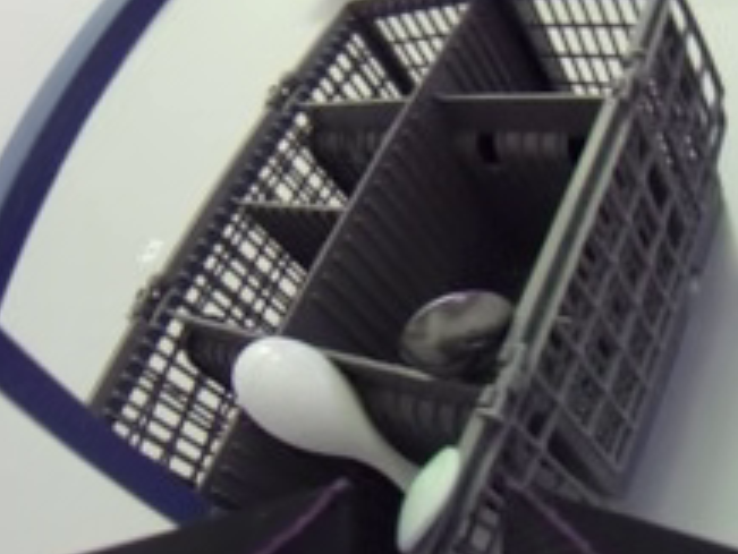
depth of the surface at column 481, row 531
17.4 centimetres from the camera.
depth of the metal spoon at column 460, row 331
17.8 centimetres from the camera.
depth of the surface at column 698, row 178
26.6 centimetres from the camera.
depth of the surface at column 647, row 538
7.7 centimetres from the camera.
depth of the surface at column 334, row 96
32.6 centimetres from the camera.
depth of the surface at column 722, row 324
27.7 centimetres from the camera.
